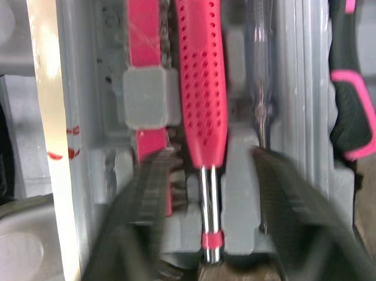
When the surface at <29, 211> and the surface at <250, 108> are compared by distance to the camera, the closer is the surface at <250, 108>.
Along the camera's viewing axis, the surface at <303, 58> is 0.107 m out.
A string stretched from the red screwdriver located at <202, 87> to the surface at <201, 156> would measure 0.033 m.
Relative to the camera, the red screwdriver located at <202, 87> sits at a depth of 0.110 m.
The depth of the surface at <108, 98> is 0.127 m.
The camera's distance to the surface at <46, 49> comes out to 0.121 m.
